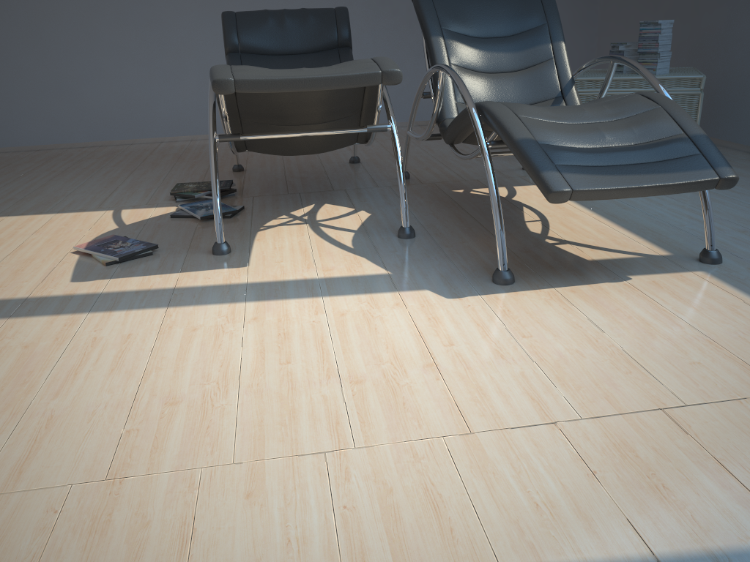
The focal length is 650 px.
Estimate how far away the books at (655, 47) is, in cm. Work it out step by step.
Edge pixels: (660, 20), (657, 76)
Physical span: about 32.5 cm
Apparent span = sqrt((660 - 657)^2 + (76 - 20)^2) = 56 px
Distance from the camera = focal length * physical span / apparent span = 650 * 32.5 / 56 = 377.2 cm
